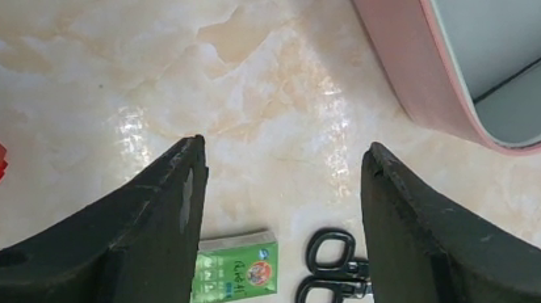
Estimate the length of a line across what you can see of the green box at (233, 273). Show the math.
Actual size ≈ 3.7 cm
Endpoints: (228, 238), (237, 299)
Size in the image = √((237 − 228)² + (299 − 238)²) = 62 px
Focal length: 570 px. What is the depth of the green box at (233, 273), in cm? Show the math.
Depth = focal length × actual size / size in the image = 570 × 3.7 / 62 = 34.0 cm
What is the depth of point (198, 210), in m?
0.144
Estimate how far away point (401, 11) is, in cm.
29.1
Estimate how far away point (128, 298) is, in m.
0.077
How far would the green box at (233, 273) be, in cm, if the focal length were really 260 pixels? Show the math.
Depth = focal length × actual size / size in the image = 260 × 3.7 / 62 = 15.5 cm
